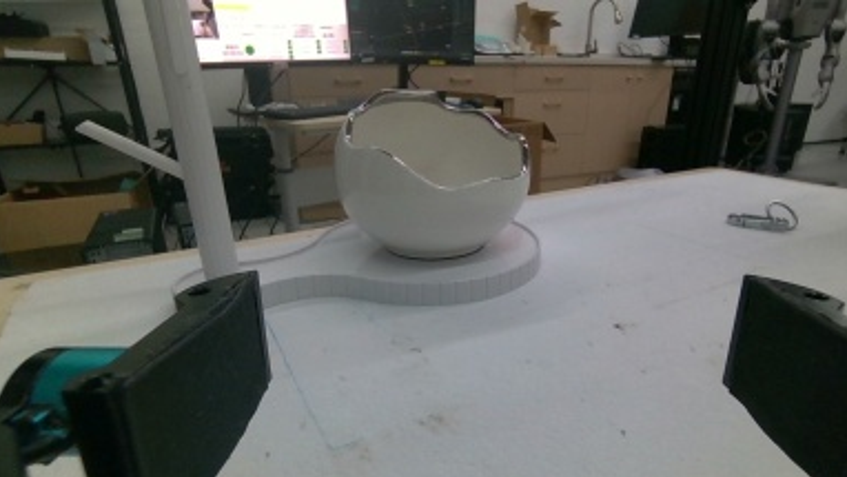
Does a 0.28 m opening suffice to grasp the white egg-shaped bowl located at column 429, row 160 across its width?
Yep

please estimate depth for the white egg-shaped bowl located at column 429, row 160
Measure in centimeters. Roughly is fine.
Approximately 37 cm.

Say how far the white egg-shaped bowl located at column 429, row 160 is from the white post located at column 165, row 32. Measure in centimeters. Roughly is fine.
Around 19 cm.

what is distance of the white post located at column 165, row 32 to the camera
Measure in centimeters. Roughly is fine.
It's roughly 24 cm from the lens.

